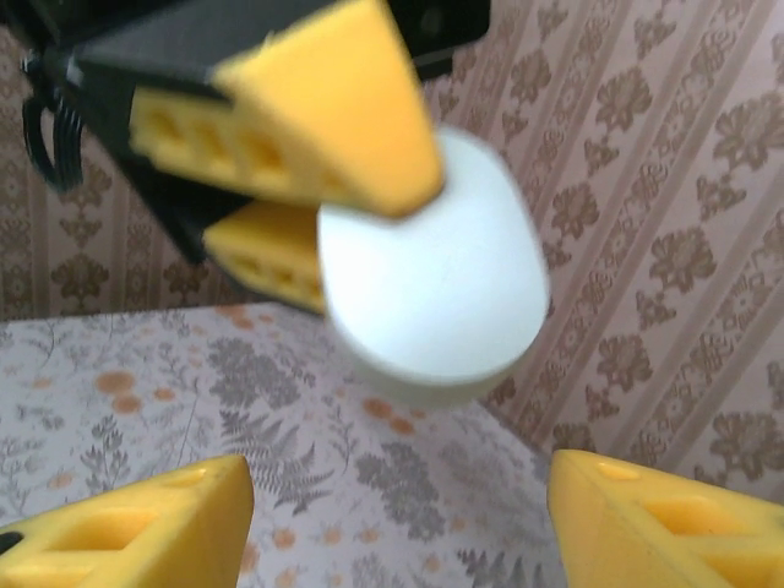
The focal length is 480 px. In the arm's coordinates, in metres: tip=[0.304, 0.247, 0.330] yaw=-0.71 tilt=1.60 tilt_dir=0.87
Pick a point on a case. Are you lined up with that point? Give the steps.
Case: pixel (435, 276)
Going straight down, the gripper lands at: (401, 475)
Error right in the image ≈ -0.005 m (measured parallel to the ground, though from here the point appears right of the landing spot)
Error up in the image ≈ 0.004 m
Image right, in the arm's axes = (cos(yaw), sin(yaw)) = (cos(-0.71), sin(-0.71)) = (0.758, -0.652)
Image up, in the arm's axes = (-sin(yaw), cos(yaw)) = (0.652, 0.758)
Move = error right × image right + error up × image up = -0.005 × (0.758, -0.652) + 0.004 × (0.652, 0.758) = (-0.001, 0.006) m
Target = tip + move = (0.304, 0.247) + (-0.001, 0.006) = (0.303, 0.253) m
Distance to move = √((-0.001)² + 0.006²) = 0.006 m
Lined up (within 0.02 m)? 0.006 < 0.02, so yes
